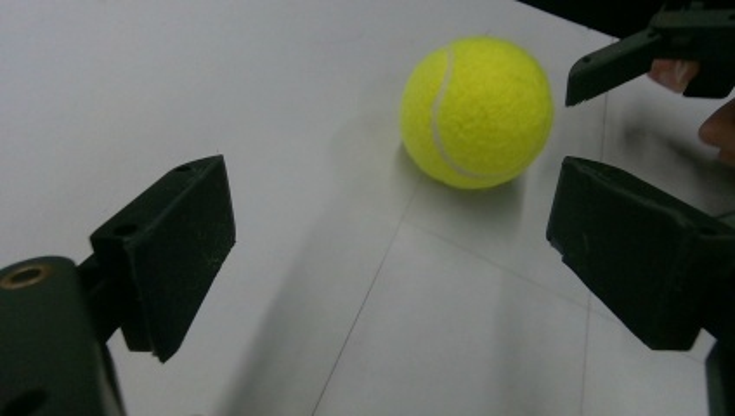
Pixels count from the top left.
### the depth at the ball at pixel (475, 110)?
roughly 14.1 cm

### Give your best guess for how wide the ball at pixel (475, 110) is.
roughly 6.2 cm

